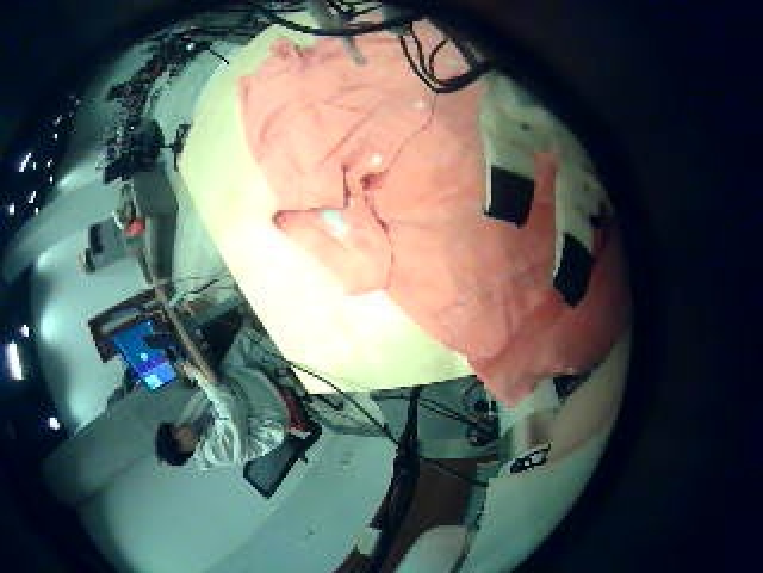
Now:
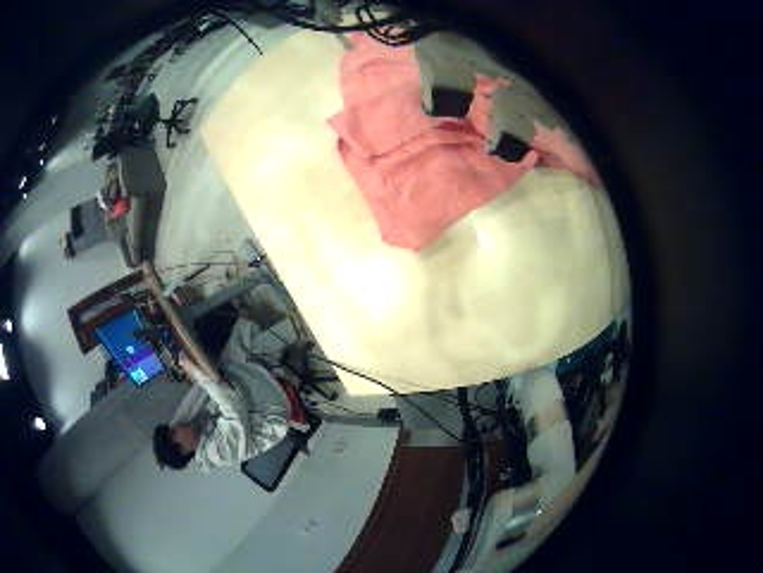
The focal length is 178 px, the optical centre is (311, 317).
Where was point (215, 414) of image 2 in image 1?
[215, 416]
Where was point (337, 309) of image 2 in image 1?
[276, 306]
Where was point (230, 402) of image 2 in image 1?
[225, 403]
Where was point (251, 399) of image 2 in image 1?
[249, 404]
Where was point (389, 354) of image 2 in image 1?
[326, 348]
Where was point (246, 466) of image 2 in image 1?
[248, 471]
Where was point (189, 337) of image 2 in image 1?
[192, 343]
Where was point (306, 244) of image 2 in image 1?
[246, 252]
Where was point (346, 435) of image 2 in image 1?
[352, 445]
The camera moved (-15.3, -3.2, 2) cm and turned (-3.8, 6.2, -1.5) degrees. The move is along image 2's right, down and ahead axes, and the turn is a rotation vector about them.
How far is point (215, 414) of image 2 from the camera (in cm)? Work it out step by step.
Same point in image 1: (215, 416)
Lens distortion: too large to triangulate
Depth by eye ≈ 94.6 cm
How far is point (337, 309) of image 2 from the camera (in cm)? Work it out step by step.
Same point in image 1: (276, 306)
Lens distortion: small
Without the rotation = (276, 306) rotated by (3.8, -6.2, 1.5) degrees = (256, 292)
Parallax in x = 256 - 337 = -81 px
Pixels from centre = 256 - 311 = -55 px
Depth = (focal length · move right - pixels from centre · move ahead) / parallax = (178 · (-15.3) - (-55) · 2) / (-81) = (-2723.4 - (-110)) / (-81) = -2613.4 / (-81) = 32.3 cm
